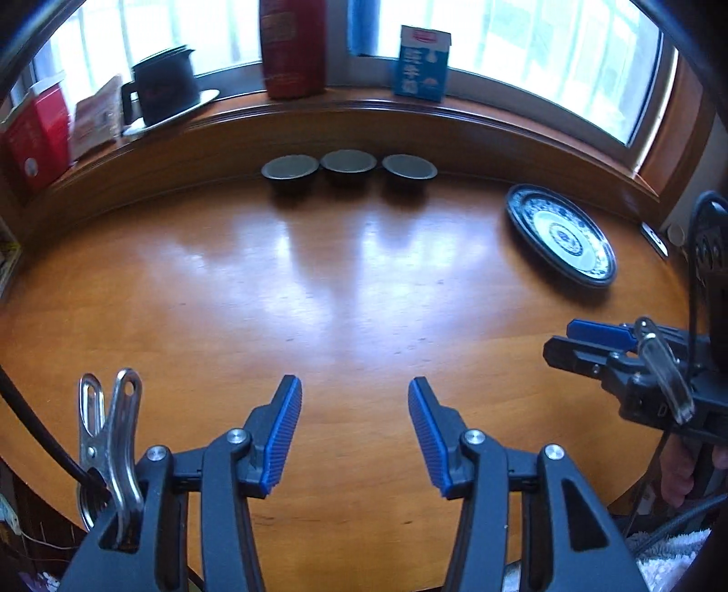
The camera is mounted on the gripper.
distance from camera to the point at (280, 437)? 3.3 inches
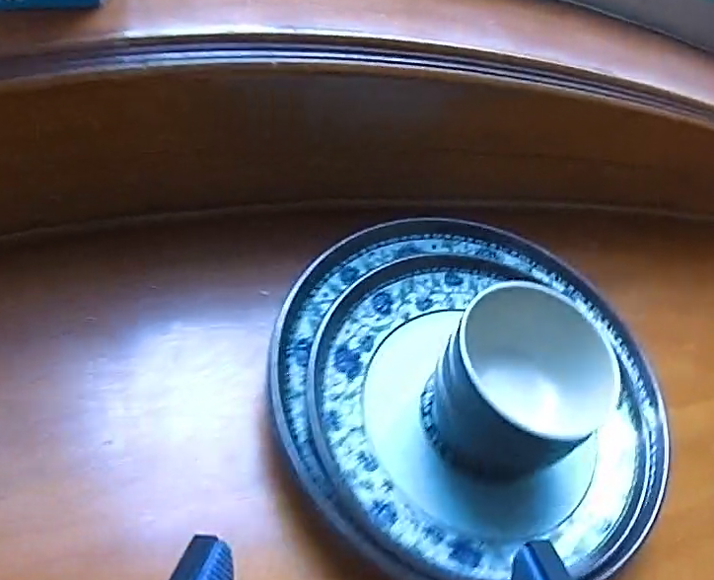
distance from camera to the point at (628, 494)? 8.4 inches
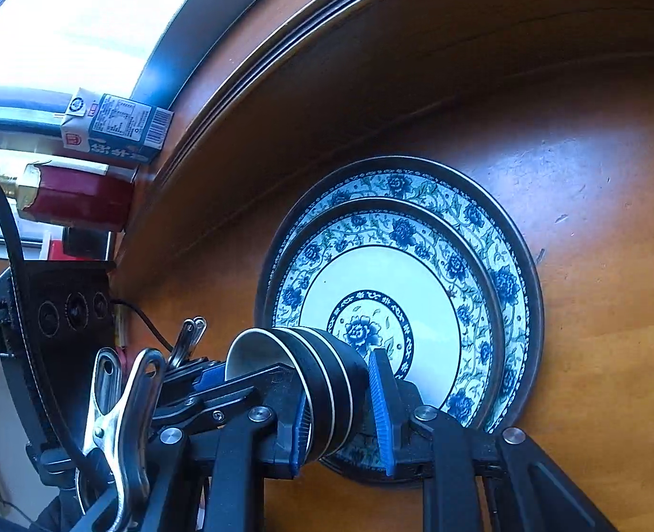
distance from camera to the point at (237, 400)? 4.0 inches
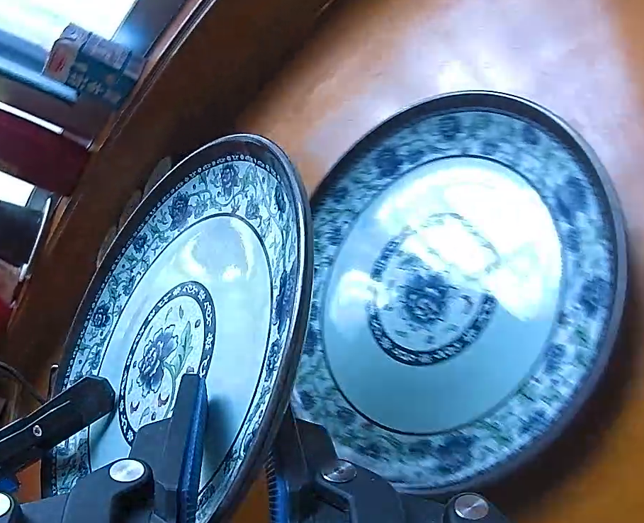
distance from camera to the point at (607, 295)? 5.2 inches
